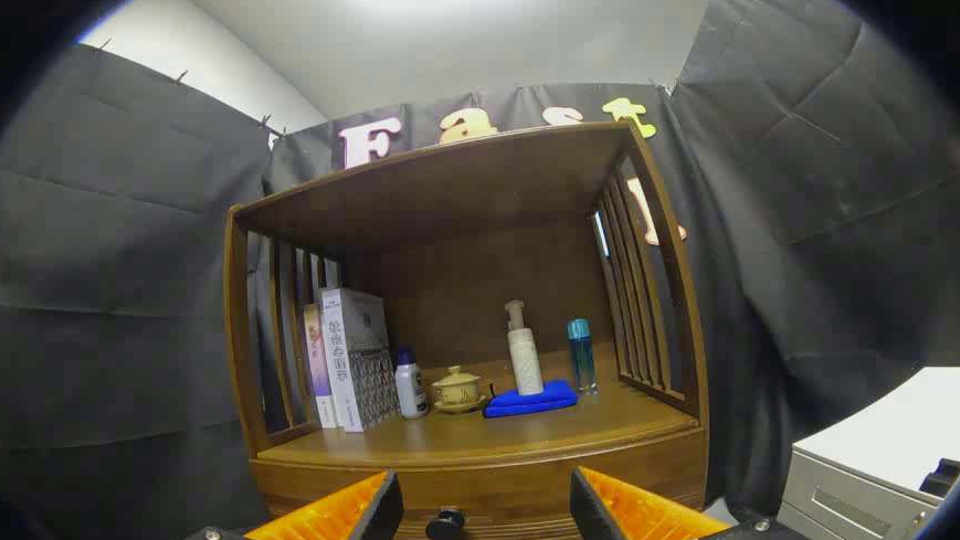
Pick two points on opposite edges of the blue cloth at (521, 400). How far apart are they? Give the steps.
True size ≈ 13.5 cm
Opposite edges: (484, 408), (572, 391)
Size in pixels = √((572 − 484)² + (408 − 391)²) = 90 px
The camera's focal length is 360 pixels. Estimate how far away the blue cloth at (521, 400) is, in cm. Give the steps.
Depth = focal length × true size ÷ size in pixels = 360 × 13.5 ÷ 90 = 54.0 cm
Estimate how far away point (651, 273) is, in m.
0.41
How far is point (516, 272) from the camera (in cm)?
68.7
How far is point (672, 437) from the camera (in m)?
0.30
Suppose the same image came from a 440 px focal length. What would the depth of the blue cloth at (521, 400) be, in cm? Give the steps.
Depth = focal length × true size ÷ size in pixels = 440 × 13.5 ÷ 90 = 66.0 cm
